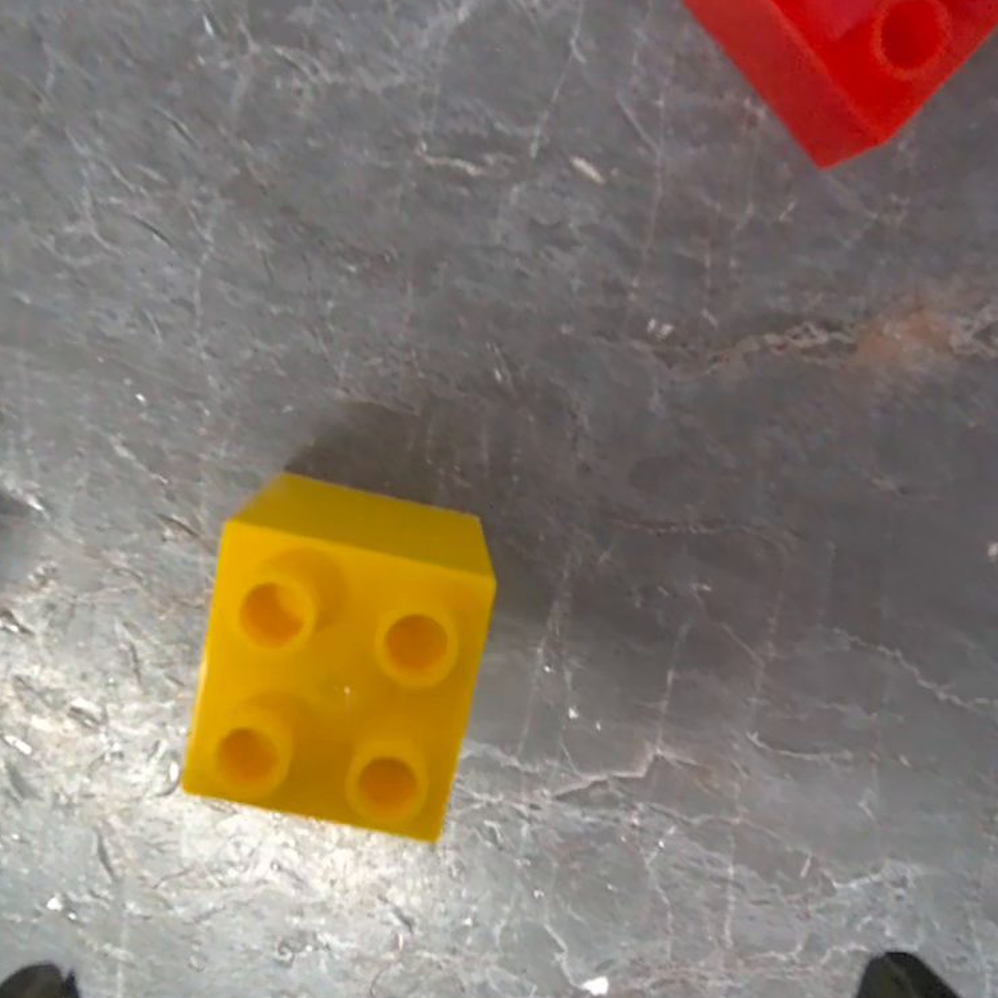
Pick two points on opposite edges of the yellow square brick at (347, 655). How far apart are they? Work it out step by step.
Physical size ≈ 3.4 cm
Opposite edges: (208, 627), (476, 681)
Size in pixels = √((476 − 208)² + (681 − 627)²) = 273 px
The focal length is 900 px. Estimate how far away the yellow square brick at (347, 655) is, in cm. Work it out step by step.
Distance = focal length × physical size / size in pixels = 900 × 3.4 / 273 = 11.2 cm
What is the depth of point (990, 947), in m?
0.159
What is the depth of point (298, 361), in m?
0.136
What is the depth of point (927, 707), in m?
0.150
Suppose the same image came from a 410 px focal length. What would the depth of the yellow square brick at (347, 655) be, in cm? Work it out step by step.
Distance = focal length × physical size / size in pixels = 410 × 3.4 / 273 = 5.1 cm
